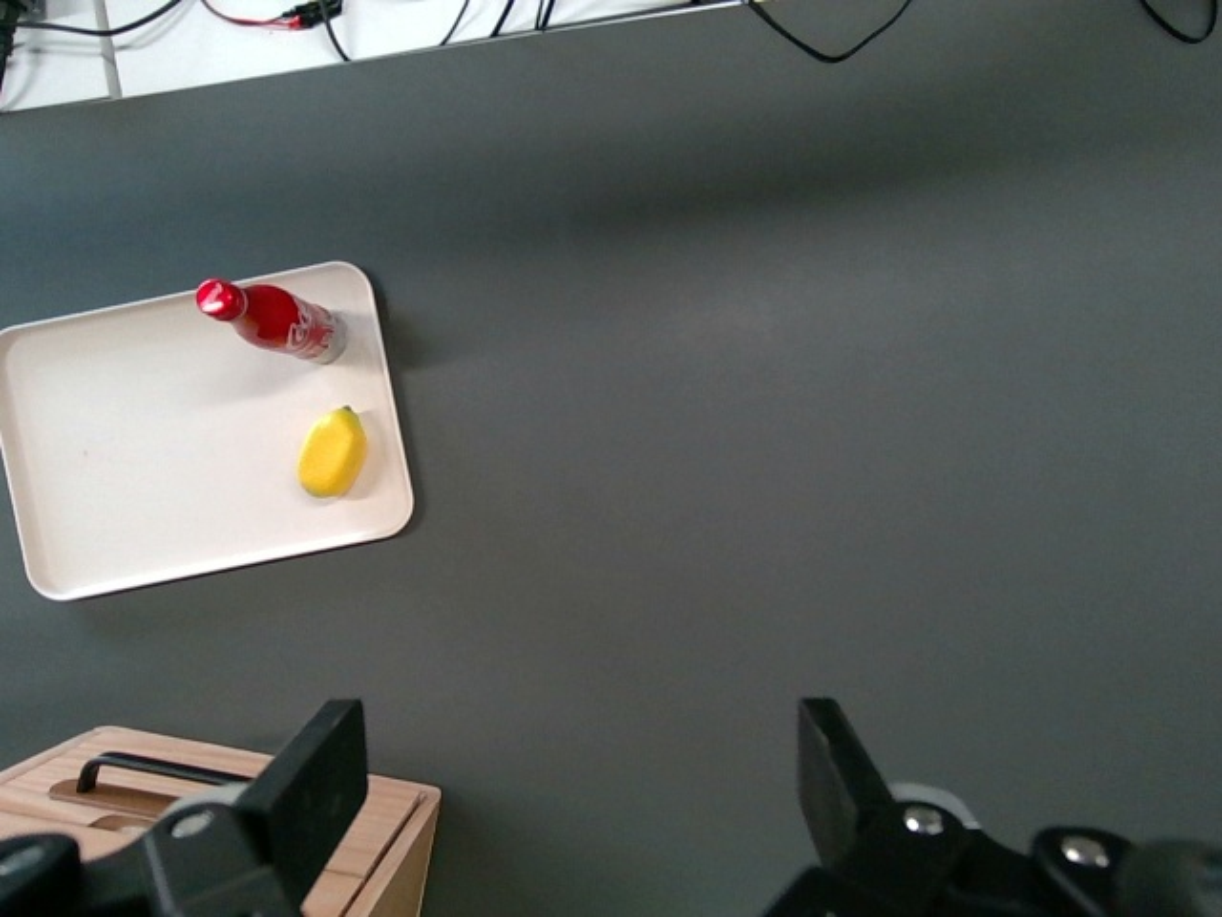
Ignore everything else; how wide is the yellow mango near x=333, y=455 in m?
0.054

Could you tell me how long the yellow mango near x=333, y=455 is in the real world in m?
0.081

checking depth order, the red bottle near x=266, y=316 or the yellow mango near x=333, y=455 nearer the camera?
red bottle

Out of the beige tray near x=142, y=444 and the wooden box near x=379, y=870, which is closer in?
wooden box

